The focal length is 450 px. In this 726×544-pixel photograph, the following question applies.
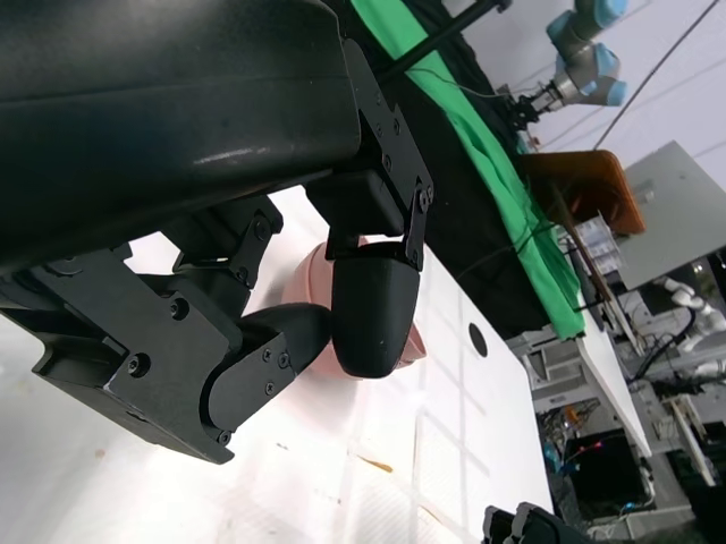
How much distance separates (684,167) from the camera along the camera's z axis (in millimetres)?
1562

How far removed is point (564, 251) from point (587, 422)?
165.4 cm

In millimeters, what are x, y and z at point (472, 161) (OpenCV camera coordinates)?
(208, -223, 905)

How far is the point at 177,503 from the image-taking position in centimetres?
24.2

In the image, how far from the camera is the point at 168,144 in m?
0.061

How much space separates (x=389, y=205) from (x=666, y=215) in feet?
5.631

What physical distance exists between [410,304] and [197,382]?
0.071 metres

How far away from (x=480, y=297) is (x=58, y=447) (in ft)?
3.307

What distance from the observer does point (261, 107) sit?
73 millimetres

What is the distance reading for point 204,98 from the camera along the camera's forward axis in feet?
0.210

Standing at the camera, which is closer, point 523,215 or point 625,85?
point 523,215

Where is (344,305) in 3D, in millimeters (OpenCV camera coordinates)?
(-8, 10, 140)

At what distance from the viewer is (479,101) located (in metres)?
1.189

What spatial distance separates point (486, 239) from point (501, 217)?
66mm

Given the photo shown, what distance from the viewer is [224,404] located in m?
0.102

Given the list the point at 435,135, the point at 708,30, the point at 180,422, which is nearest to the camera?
the point at 180,422

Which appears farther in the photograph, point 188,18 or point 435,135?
point 435,135

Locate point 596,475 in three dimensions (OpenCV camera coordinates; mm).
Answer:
(1184, 1063, 2324)

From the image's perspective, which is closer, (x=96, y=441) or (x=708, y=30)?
(x=96, y=441)

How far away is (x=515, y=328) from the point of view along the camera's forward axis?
46.49 inches

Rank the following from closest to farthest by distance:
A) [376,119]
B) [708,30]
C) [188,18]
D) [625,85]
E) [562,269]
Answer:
[188,18] → [376,119] → [562,269] → [625,85] → [708,30]

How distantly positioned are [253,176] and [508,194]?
0.958 metres

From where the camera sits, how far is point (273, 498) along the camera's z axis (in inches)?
11.55
